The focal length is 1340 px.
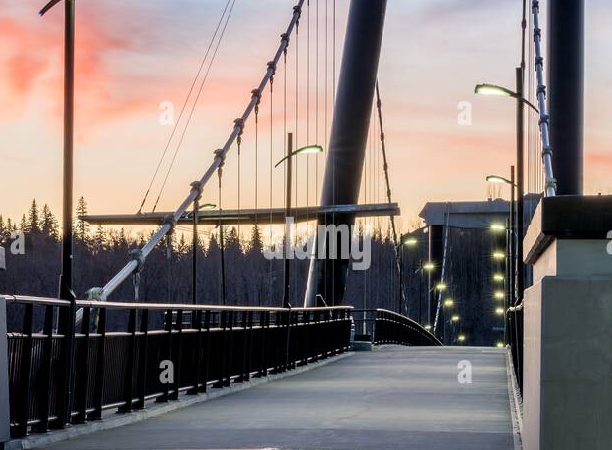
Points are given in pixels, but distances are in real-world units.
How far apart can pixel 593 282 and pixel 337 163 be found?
113 ft

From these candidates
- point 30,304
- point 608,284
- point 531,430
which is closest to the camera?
point 608,284

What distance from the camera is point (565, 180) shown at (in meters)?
42.1

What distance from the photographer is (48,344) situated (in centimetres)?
1144

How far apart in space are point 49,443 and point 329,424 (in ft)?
10.1

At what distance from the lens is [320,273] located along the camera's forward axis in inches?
1608

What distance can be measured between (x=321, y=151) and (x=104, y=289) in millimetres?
25662

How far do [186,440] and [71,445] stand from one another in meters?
0.98

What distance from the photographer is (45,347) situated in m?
11.4

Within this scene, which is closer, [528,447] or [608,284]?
[608,284]

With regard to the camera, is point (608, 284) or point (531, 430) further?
point (531, 430)

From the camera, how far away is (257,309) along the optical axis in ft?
71.7

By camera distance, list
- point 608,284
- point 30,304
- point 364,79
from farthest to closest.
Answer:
point 364,79
point 30,304
point 608,284

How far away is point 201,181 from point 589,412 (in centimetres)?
2603

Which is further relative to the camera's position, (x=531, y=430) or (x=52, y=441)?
(x=52, y=441)

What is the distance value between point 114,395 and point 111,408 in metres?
0.14

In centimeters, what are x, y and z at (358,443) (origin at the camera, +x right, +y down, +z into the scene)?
(43, 180, 1100)

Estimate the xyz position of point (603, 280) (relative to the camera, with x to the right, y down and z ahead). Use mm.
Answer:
(1359, 254, 6113)

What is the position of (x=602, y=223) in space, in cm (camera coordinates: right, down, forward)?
(135, -1, 609)

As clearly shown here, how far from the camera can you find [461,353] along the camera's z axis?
35376 mm

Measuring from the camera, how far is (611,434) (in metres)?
6.04

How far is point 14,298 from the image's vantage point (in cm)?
1070

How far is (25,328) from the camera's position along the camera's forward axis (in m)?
11.1
